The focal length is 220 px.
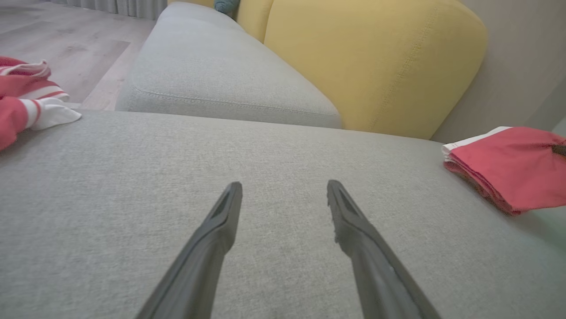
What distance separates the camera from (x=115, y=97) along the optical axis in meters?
1.00

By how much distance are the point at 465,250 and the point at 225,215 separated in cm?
25.4

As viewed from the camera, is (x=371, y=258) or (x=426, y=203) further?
(x=426, y=203)

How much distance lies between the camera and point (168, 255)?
0.445 ft

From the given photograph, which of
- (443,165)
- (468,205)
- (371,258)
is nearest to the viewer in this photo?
(371,258)

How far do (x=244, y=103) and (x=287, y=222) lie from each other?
14.97 inches

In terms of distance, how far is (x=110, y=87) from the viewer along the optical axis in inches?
42.22

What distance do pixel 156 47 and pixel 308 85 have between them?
0.46 m

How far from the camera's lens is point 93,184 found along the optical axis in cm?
16.3

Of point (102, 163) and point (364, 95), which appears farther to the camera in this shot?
point (364, 95)

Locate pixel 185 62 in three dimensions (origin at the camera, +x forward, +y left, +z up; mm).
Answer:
(521, 238, 260)

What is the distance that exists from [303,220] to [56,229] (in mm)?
171

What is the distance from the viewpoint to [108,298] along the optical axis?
11.0 cm

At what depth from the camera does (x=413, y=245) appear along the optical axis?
0.20 metres

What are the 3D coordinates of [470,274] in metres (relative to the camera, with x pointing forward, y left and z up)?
(0.191, -0.173, -0.097)

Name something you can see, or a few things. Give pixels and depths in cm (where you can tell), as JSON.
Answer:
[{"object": "cloth", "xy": [27, 97]}, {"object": "yellow back cushion", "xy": [367, 61], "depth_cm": 60.8}, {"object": "garment", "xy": [513, 164], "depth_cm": 31.1}]

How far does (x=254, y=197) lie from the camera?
7.65 inches

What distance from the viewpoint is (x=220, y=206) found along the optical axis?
0.09 metres
